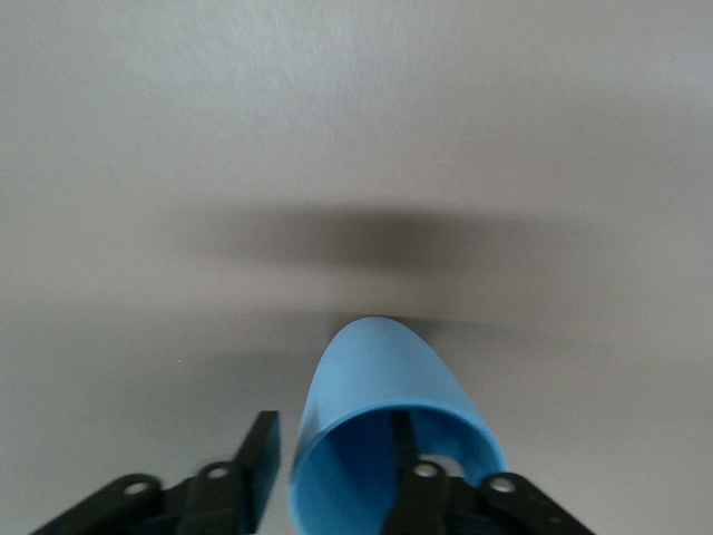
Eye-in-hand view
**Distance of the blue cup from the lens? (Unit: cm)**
17.0 centimetres

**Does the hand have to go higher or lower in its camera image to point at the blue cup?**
up

